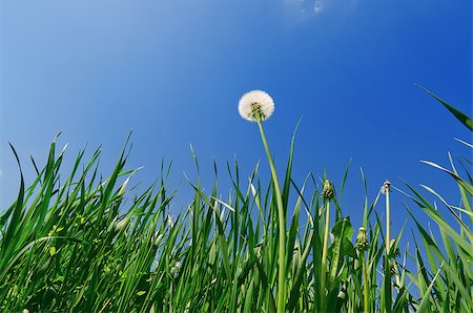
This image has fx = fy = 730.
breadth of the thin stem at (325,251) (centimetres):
0.5
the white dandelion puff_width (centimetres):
4.2
